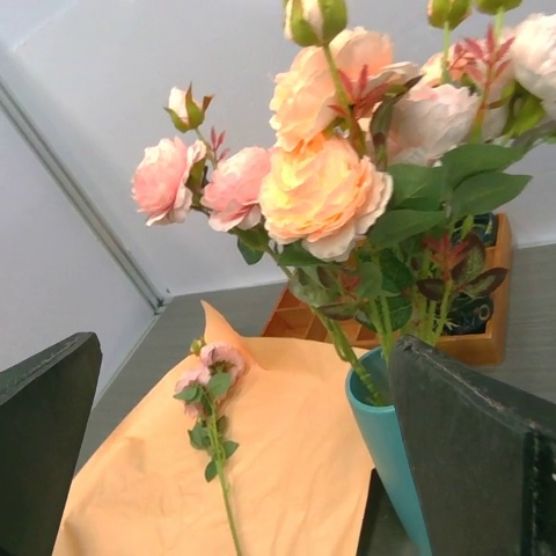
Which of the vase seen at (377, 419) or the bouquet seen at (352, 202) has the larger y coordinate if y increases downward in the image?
the vase
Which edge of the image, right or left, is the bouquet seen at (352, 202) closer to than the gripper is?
right
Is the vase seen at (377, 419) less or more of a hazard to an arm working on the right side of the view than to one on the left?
more
